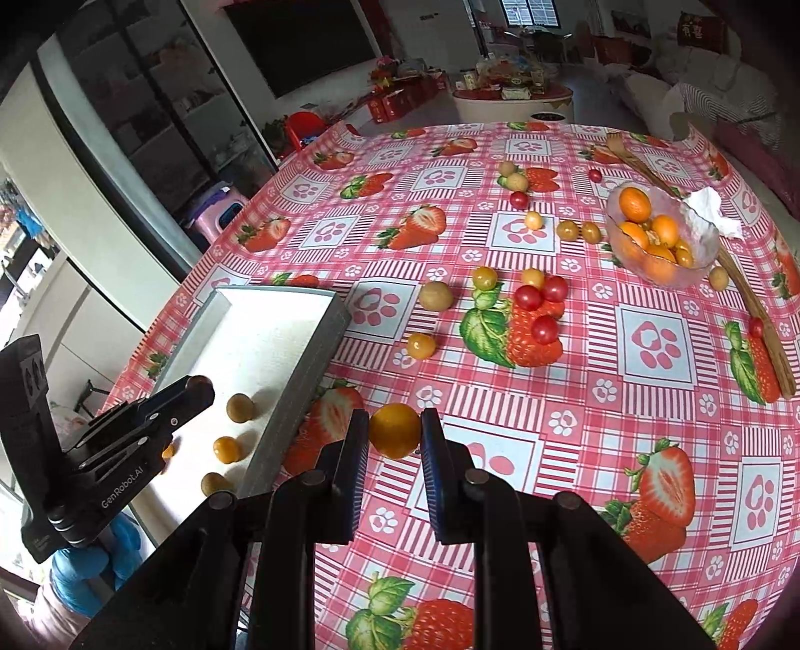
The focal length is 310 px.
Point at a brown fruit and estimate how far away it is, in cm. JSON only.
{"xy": [434, 296], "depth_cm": 24.4}
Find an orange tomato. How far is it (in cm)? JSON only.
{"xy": [634, 204], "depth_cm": 19.7}
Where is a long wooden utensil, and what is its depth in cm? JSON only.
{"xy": [615, 143], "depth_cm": 31.9}
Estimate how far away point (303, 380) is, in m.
0.23
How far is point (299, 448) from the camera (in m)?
0.23
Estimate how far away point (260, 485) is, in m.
0.20
